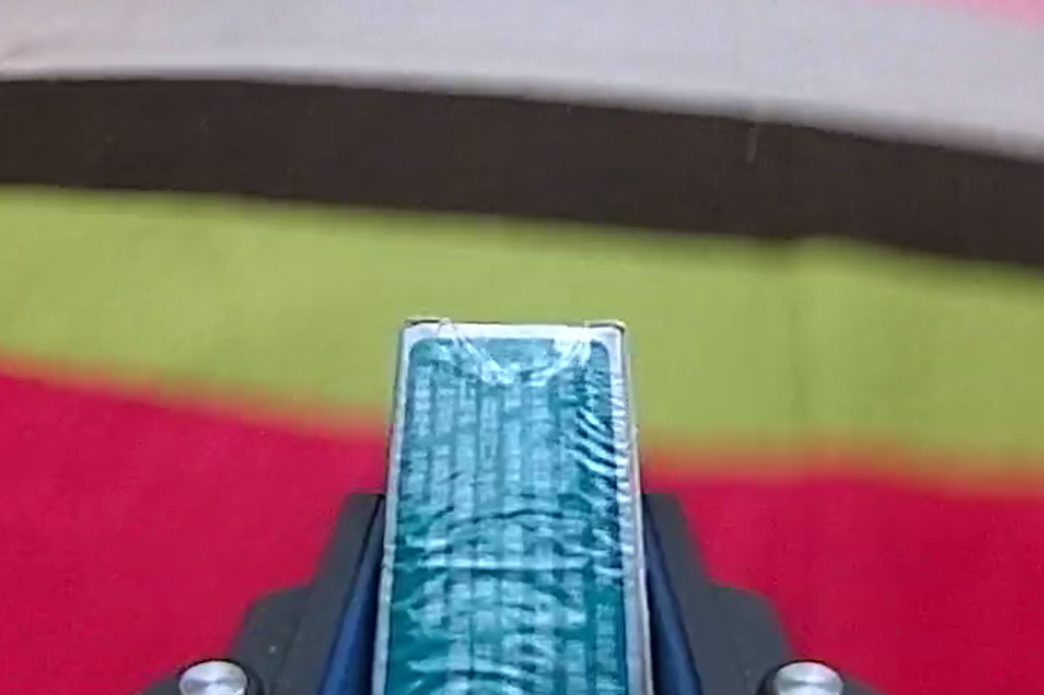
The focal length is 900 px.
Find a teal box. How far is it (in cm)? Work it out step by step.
Position in the image: (508, 568)
Opposite edges: (378, 588), (647, 593)
Size in the image = √((647 - 378)² + (593 - 588)²) = 269 px
Real size ≈ 2.9 cm
Distance from the camera = focal length · real size / size in the image = 900 · 2.9 / 269 = 9.7 cm
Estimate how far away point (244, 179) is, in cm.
17.4
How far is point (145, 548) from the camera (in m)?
0.123
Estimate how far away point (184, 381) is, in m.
0.143
